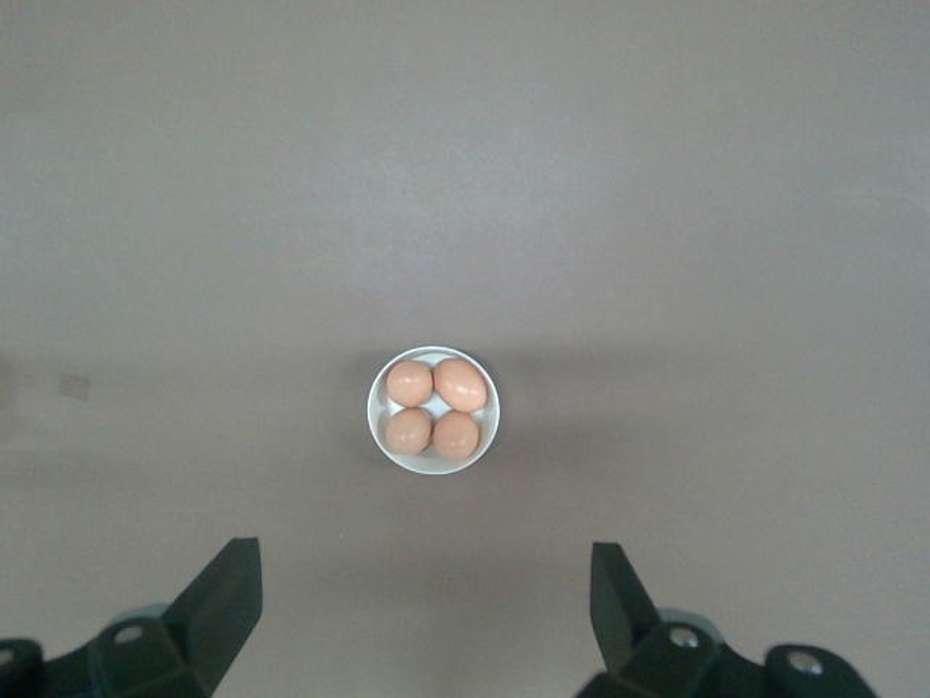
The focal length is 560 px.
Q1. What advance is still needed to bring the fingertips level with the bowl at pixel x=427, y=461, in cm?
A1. 34.9

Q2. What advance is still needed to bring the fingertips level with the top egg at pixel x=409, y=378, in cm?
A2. 34.0

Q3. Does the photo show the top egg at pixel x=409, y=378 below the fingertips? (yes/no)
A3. no

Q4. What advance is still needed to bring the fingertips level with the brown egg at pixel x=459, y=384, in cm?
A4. 34.8

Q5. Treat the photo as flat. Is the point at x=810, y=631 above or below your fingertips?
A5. below

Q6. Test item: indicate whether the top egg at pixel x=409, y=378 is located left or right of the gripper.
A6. left

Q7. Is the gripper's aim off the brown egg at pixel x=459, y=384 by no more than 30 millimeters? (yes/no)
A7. yes

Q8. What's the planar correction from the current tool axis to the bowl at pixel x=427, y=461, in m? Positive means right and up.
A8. -0.023, -0.083

